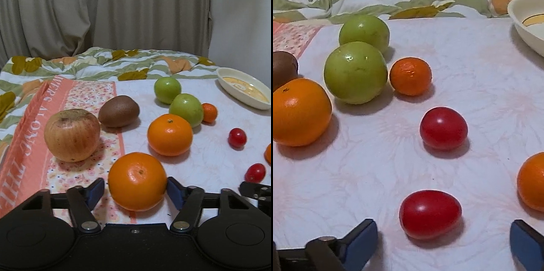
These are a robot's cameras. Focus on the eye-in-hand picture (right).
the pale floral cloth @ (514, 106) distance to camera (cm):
24
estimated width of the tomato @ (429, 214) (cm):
4
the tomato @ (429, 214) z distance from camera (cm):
15
